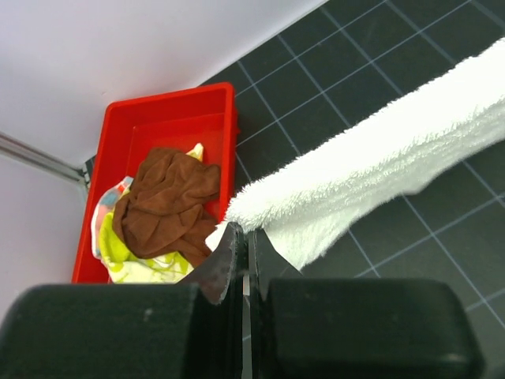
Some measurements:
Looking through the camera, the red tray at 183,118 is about 681 millimeters away.
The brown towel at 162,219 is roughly 165 millimeters across.
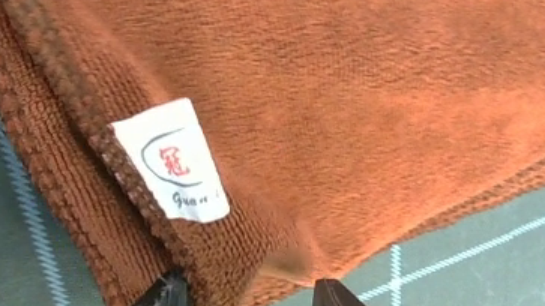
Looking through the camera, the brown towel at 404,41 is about 159 millimeters away.
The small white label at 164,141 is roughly 17 millimeters across.
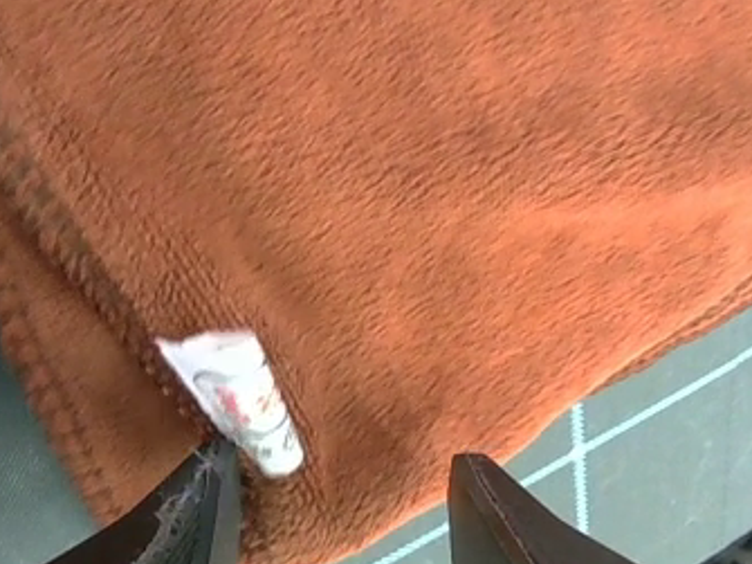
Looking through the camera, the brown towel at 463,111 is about 151 millimeters away.
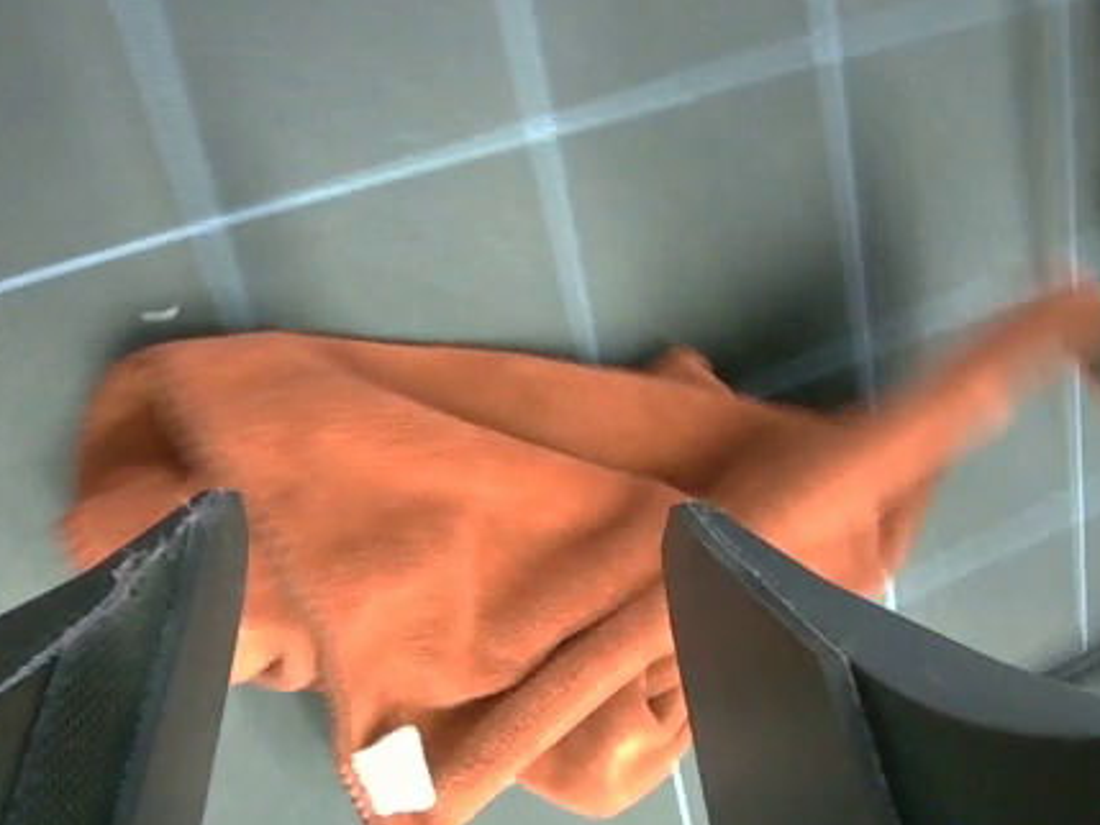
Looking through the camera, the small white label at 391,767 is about 295 millimeters away.
